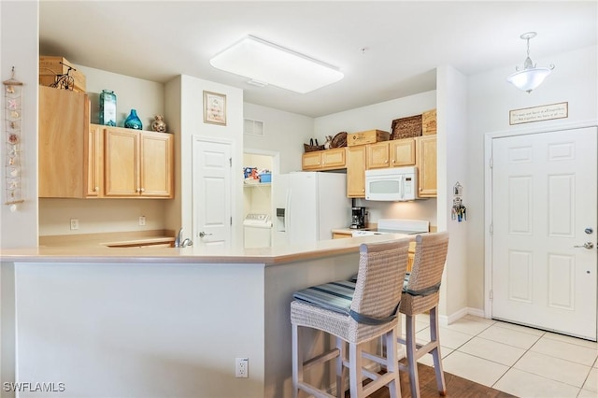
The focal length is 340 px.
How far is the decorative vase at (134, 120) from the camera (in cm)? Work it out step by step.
Endpoints: (133, 108), (133, 129)
True size ≈ 22.4 cm
Size in pixels = 129 - 108 = 21 px
Distance from the camera = focal length × true size / size in pixels = 340 × 22.4 / 21 = 362.7 cm
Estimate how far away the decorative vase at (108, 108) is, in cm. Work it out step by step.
Endpoints: (108, 90), (108, 126)
True size ≈ 37.4 cm
Size in pixels = 126 - 90 = 36 px
Distance from the camera = focal length × true size / size in pixels = 340 × 37.4 / 36 = 353.2 cm
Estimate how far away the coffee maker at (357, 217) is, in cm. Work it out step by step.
Endpoints: (358, 206), (358, 228)
True size ≈ 34.2 cm
Size in pixels = 228 - 206 = 22 px
Distance from the camera = focal length × true size / size in pixels = 340 × 34.2 / 22 = 528.5 cm
